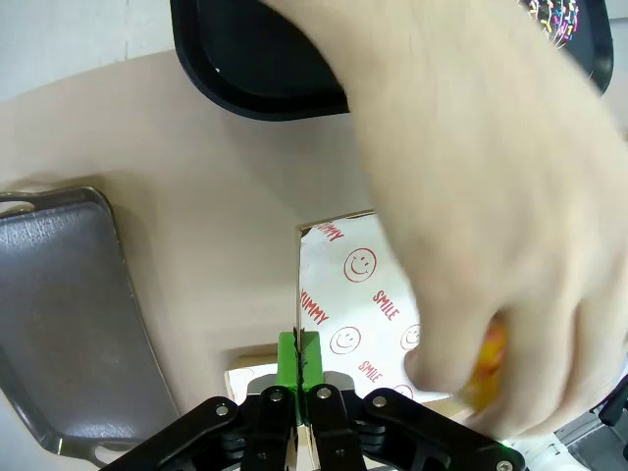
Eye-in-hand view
Question: Find the distance between the spot at pixel 114,436 and the camera. Report lengths in centimetres. Reply in plain English.
Answer: Estimated at 39.7 cm.

Question: What's the z-distance of the printed paper at pixel 359,294 from the camera? Report lengths in centimetres. Reply in plain English.
Answer: Close to 16.7 cm.

Question: The spot at pixel 320,401 — depth? Report lengths in centimetres. Reply in plain English.
Answer: The spot at pixel 320,401 sits about 9.6 cm away.

Question: What is the depth value of the spot at pixel 101,198? Report lengths in centimetres. Reply in plain English.
Answer: 28.7 cm.

Question: What's the depth of the spot at pixel 272,300 in this frame? Report lengths in centimetres. Reply in plain English.
Answer: It's about 35.7 cm away.

Question: Find the distance between the spot at pixel 387,269 and the camera. Report lengths in centimetres. Reply in plain English.
Answer: 16.8 cm, roughly.

